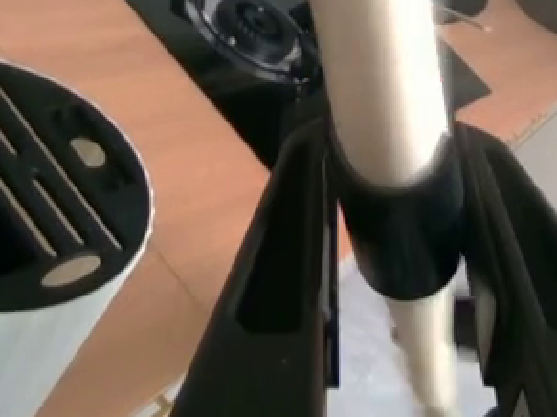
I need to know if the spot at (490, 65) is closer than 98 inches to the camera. Yes
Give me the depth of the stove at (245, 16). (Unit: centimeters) 85.7 centimeters.
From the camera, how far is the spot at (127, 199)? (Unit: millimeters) Its depth is about 309 millimeters.
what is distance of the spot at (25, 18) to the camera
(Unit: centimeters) The camera is 64.5 centimeters from the spot at (25, 18).
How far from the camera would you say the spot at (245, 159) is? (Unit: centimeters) About 70.5 centimeters.
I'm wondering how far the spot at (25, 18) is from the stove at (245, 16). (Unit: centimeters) Looks like 30.6 centimeters.
